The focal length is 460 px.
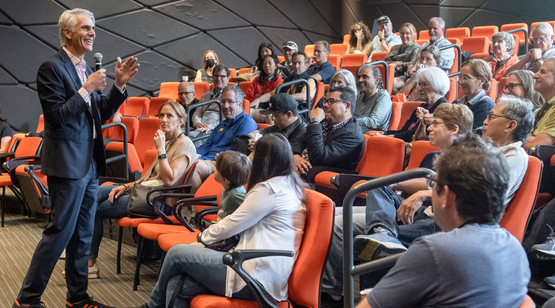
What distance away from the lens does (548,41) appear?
4.31 metres

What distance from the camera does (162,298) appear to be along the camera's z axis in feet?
5.62

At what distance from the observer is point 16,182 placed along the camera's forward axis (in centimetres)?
415

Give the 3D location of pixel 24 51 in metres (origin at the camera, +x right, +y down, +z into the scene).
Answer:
(-3.36, -1.36, 6.09)

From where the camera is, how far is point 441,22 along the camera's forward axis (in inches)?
205

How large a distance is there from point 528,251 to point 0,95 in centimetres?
626

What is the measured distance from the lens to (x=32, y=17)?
6.12 metres

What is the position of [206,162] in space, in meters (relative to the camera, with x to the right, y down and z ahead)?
(-0.45, 0.05, 2.91)

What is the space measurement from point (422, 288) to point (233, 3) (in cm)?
735

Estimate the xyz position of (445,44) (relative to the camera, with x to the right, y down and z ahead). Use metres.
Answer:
(1.86, -1.22, 5.11)

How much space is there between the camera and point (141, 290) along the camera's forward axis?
8.45ft

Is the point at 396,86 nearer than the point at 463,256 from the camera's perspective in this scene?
No

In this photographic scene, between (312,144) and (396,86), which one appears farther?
(396,86)

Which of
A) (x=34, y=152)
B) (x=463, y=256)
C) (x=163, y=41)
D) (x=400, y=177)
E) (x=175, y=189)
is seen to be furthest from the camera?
(x=163, y=41)

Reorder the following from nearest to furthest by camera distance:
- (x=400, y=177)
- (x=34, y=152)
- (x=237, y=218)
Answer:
1. (x=400, y=177)
2. (x=237, y=218)
3. (x=34, y=152)

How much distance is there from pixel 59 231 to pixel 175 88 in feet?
15.0

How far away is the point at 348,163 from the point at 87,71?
61.1 inches

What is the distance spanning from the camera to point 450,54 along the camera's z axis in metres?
4.89

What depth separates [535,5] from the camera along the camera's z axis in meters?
7.50

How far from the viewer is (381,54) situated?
5.77m

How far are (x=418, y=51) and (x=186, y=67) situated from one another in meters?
3.74

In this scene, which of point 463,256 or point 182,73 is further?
point 182,73

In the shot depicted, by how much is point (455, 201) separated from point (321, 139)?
1.97 metres
